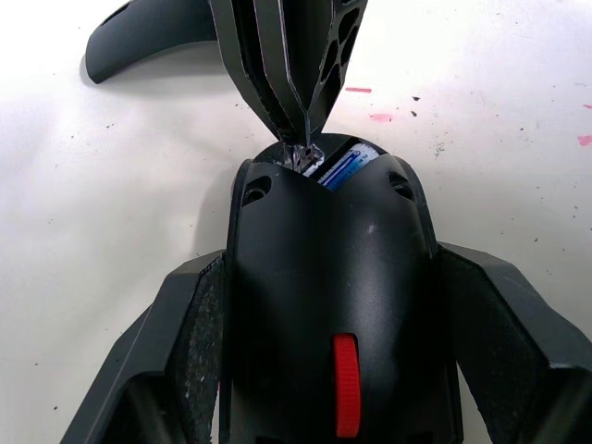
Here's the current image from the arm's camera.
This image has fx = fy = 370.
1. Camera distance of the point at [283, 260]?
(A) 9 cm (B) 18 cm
A
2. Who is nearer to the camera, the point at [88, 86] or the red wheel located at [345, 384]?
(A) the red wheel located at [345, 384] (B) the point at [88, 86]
A
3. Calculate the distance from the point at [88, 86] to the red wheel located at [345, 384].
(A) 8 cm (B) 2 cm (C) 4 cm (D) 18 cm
D
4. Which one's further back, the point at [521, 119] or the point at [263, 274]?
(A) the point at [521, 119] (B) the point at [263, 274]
A
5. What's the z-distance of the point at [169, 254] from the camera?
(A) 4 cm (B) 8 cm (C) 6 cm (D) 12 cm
D
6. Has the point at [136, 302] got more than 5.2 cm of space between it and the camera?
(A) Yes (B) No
A
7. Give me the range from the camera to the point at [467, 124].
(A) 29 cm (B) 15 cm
B
